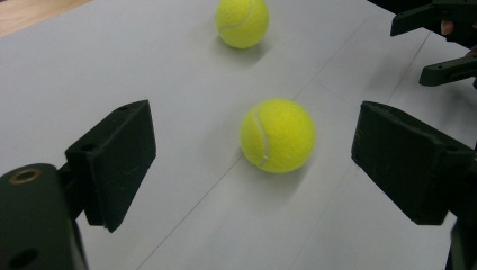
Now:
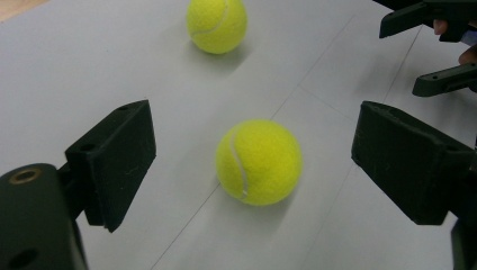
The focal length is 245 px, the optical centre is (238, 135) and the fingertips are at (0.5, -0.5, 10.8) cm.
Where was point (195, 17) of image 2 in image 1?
[224, 14]
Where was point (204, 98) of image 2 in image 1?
[228, 85]
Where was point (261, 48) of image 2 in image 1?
[280, 45]
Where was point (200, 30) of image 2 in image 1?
[228, 26]
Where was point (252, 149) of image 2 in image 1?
[274, 119]
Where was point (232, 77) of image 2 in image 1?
[253, 69]
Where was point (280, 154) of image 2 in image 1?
[298, 125]
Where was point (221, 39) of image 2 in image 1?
[245, 35]
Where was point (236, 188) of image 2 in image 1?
[258, 153]
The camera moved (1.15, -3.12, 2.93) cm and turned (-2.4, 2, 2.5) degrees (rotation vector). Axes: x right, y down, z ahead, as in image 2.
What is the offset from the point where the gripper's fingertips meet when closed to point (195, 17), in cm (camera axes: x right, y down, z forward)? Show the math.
Same point in image 1: (224, 14)
Lens distortion: small
Without the rotation = (224, 14) rotated by (2.4, -2, -2.5) degrees = (209, 2)
Parallax in y = 2 - 17 = -15 px
Pixels from centre = 2 - 135 = -133 px
Depth = (focal length × move down - pixels from centre × move ahead) / parallax = (245 × (-3.12) - (-133) × 2.93) / (-15) = (-764.4 - (-389.69)) / (-15) = -374.71 / (-15) = 25.0 cm
Right of the camera = (x - centre x) × depth / focal length = (195 - 238) × 25.0 / 245 = -4.4 cm
Down from the camera = (y - centre y) × depth / focal length = (17 - 135) × 25.0 / 245 = -12.0 cm
From the fingertips = (right, down, depth) - fingertips = (-4.4, -12.0, 25.0) - (0.5, -0.5, 10.8) = (-4.9, -11.5, 14.2) cm
Between the fingers? no
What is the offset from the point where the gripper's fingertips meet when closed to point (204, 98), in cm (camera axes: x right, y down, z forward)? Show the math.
Same point in image 1: (228, 85)
Lens distortion: small
Without the rotation = (228, 85) rotated by (2.4, -2, -2.5) degrees = (217, 75)
Parallax in y = 75 - 98 = -23 px
Pixels from centre = 75 - 135 = -60 px
Depth = (focal length × move down - pixels from centre × move ahead) / parallax = (245 × (-3.12) - (-60) × 2.93) / (-23) = (-764.4 - (-175.8)) / (-23) = -588.6 / (-23) = 25.6 cm
Right of the camera = (x - centre x) × depth / focal length = (204 - 238) × 25.6 / 245 = -3.6 cm
Down from the camera = (y - centre y) × depth / focal length = (98 - 135) × 25.6 / 245 = -3.9 cm
From the fingertips = (right, down, depth) - fingertips = (-3.6, -3.9, 25.6) - (0.5, -0.5, 10.8) = (-4.1, -3.4, 14.8) cm
Between the fingers? no
